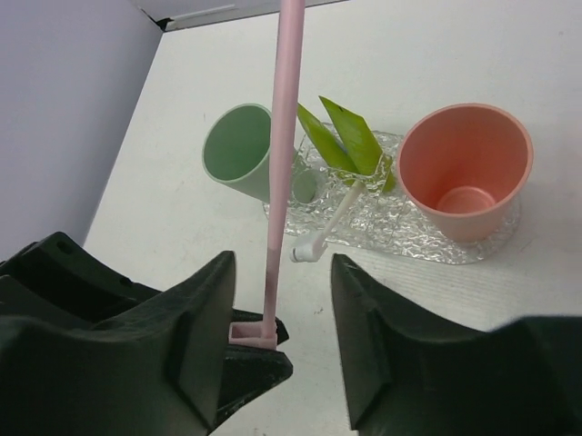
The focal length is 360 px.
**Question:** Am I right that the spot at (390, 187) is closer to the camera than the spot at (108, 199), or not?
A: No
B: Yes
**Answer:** B

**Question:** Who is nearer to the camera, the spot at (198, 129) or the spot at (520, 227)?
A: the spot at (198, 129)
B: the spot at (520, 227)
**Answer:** B

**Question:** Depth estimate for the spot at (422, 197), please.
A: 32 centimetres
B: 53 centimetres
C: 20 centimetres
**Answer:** A

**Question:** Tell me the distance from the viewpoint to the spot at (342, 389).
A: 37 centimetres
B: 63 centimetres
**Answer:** A

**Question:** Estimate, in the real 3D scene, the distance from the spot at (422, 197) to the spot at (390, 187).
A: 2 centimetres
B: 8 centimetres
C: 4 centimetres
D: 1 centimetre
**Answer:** B

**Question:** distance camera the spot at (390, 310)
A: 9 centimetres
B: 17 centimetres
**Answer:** A

